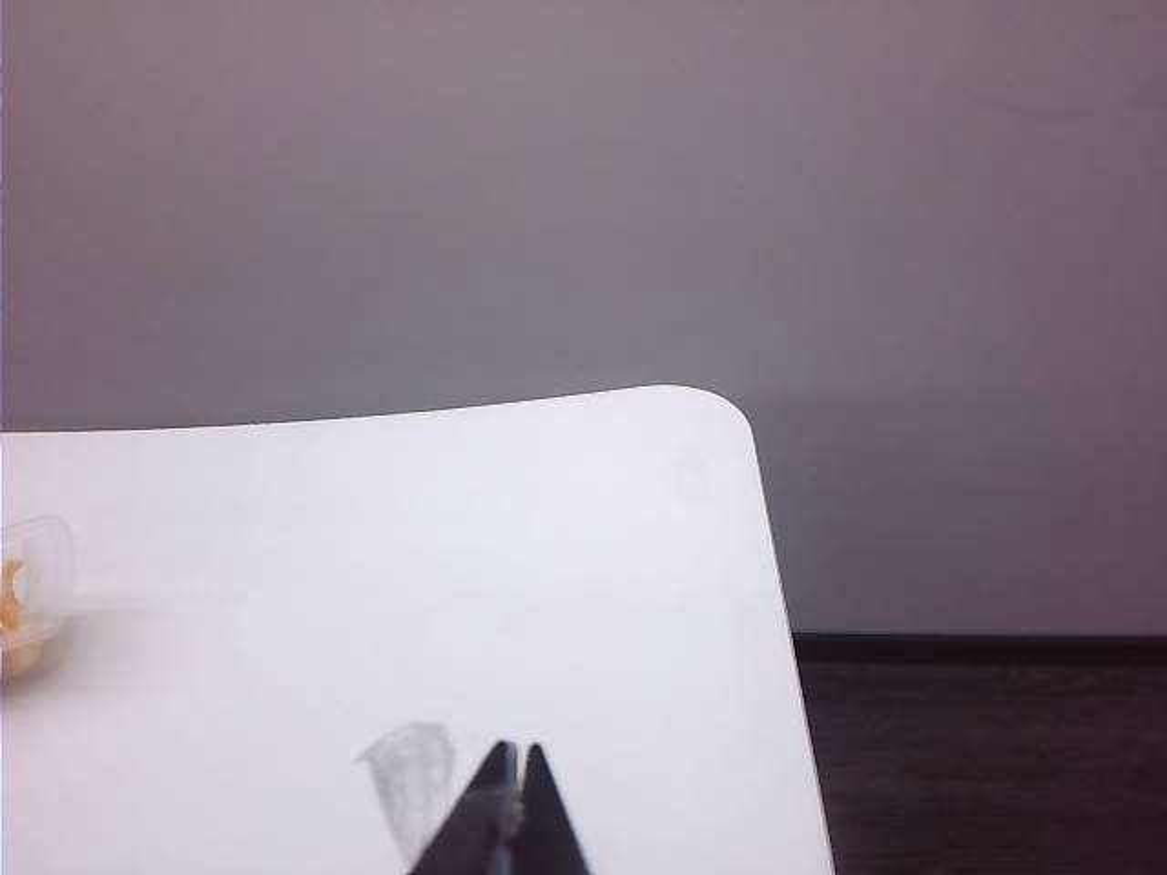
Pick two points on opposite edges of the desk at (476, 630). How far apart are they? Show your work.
Physical size ≈ 32.5 cm
Opposite edges: (19, 630), (790, 630)
Size in pixels = 790 - 19 = 771 px
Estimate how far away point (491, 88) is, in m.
0.69
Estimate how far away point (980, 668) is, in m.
1.17
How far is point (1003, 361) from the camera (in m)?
0.82
